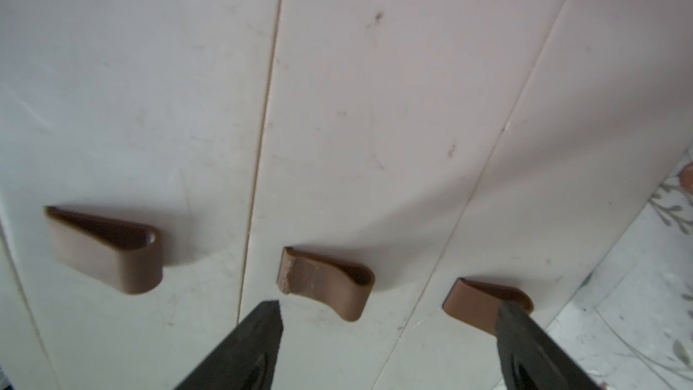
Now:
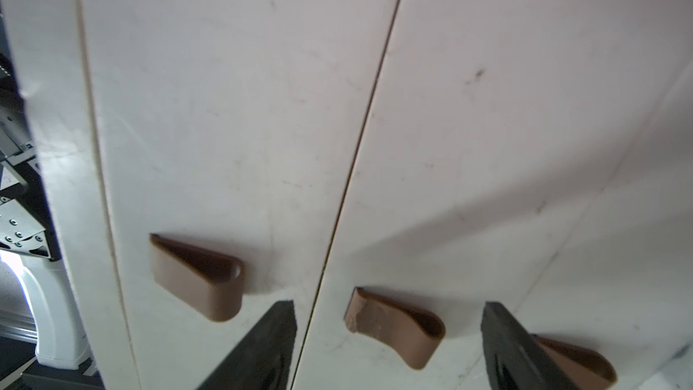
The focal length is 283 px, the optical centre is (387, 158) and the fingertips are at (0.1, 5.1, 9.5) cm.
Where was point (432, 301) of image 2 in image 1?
[361, 253]
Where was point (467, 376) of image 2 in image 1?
[406, 327]
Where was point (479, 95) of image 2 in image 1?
[381, 40]
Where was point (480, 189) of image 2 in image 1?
[395, 140]
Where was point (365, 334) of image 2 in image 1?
[298, 294]
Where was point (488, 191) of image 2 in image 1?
[404, 142]
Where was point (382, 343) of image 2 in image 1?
[317, 302]
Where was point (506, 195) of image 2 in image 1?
[421, 144]
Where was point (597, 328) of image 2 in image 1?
[515, 265]
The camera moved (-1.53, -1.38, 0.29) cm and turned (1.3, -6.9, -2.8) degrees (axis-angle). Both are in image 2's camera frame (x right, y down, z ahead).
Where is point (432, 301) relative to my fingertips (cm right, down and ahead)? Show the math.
In image 1: (361, 253)
Lens distortion: small
Without the rotation = (361, 253) rotated by (-1.3, 6.9, 2.8) degrees = (390, 259)
Parallax in x = 390 - 432 = -42 px
Pixels from centre = 390 - 387 = 3 px
Depth = (focal length * move right - pixels from centre * move ahead) / parallax = (283 * (-1.53) - 3 * 0.29) / (-42) = (-432.99 - 0.87) / (-42) = -433.86 / (-42) = 10.3 cm
Right of the camera ≈ 1.6 cm
Down from the camera ≈ 4.8 cm
From the fingertips = (right, down, depth) - fingertips = (1.6, 4.8, 10.3) - (0.1, 5.1, 9.5) = (1.5, -0.3, 0.8) cm
Between the fingers? maybe
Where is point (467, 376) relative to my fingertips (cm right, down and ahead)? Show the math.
In image 1: (406, 327)
Lens distortion: small
Without the rotation = (406, 327) rotated by (-1.3, 6.9, 2.8) degrees = (432, 340)
Parallax in y = 340 - 376 = -36 px
Pixels from centre = 340 - 158 = 182 px
Depth = (focal length * move down - pixels from centre * move ahead) / parallax = (283 * (-1.38) - 182 * 0.29) / (-36) = (-390.54 - 52.78) / (-36) = -443.32 / (-36) = 12.3 cm
Right of the camera ≈ 3.5 cm
Down from the camera ≈ 8.8 cm
From the fingertips = (right, down, depth) - fingertips = (3.5, 8.8, 12.3) - (0.1, 5.1, 9.5) = (3.4, 3.7, 2.8) cm
Between the fingers? no
